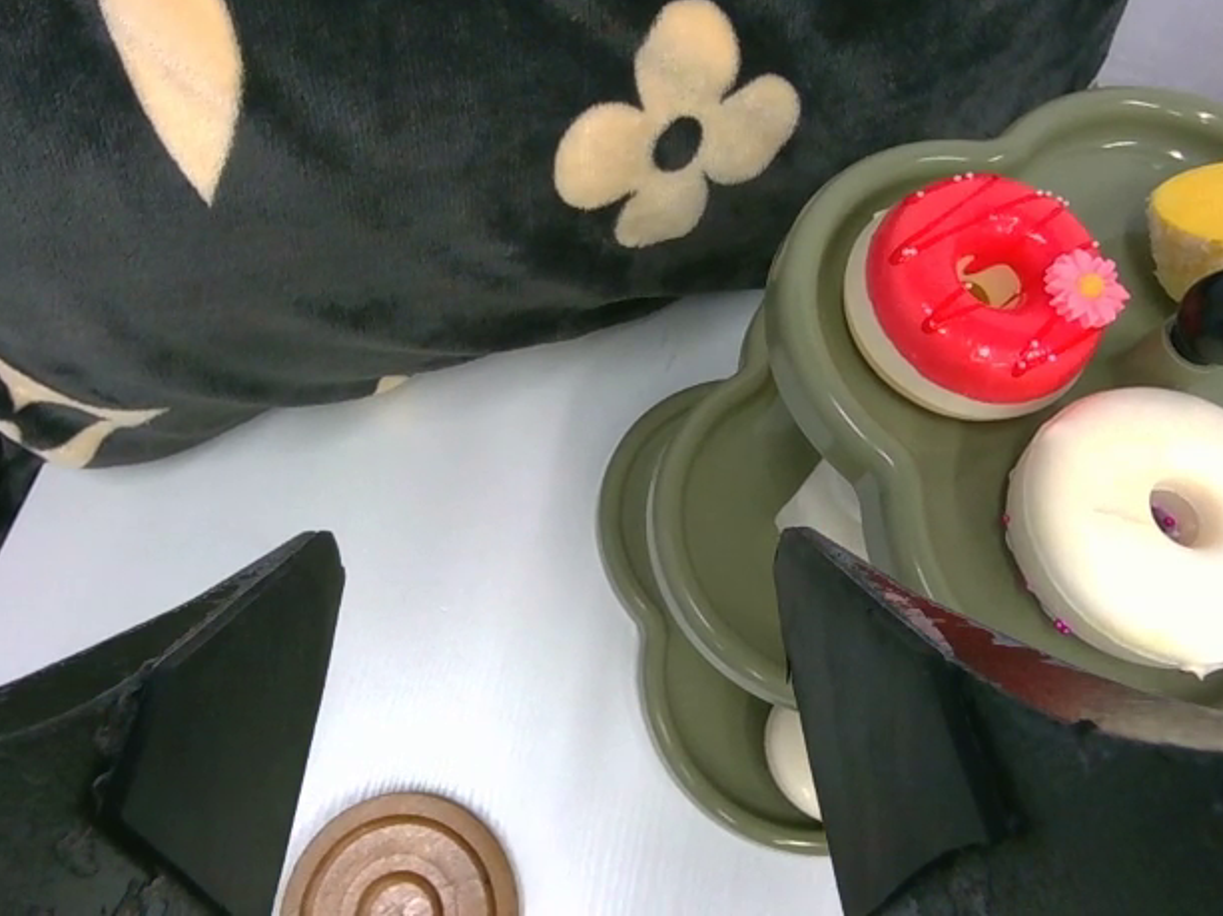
To start with the leftmost of the two items in the image, which should the arm pick up, the yellow cake or the red donut at (980, 356)?
Answer: the red donut
Where would you grab the red donut at (980, 356), its left or right side, to pull it out toward the nearest side edge of the image?
Answer: right
Scrolling through this picture from its upper end, which of the red donut at (980, 356) or the yellow cake do you come across first?
Answer: the yellow cake
If you stood opposite the camera facing the lens, which side is the yellow cake on, left or right?
Answer: left
